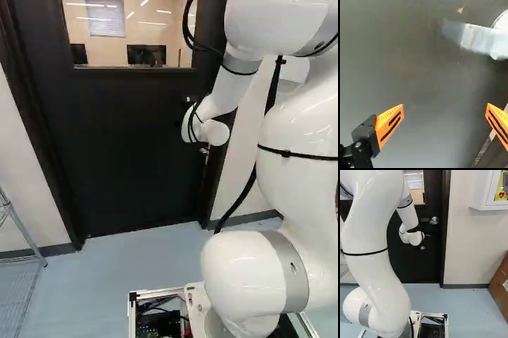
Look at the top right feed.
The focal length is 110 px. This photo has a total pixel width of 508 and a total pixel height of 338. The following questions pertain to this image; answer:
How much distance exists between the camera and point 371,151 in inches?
4.83

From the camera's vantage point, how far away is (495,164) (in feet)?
0.96

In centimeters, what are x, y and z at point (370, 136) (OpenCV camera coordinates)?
(-5.2, 5.1, 11.9)

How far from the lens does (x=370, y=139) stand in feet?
0.40

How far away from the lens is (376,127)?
131 mm

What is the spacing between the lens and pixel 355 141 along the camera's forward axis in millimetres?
114

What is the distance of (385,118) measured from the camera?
145mm

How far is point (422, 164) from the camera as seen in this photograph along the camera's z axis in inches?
12.45

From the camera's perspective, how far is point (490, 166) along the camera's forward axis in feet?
1.04

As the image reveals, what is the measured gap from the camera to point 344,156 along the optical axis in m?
0.11
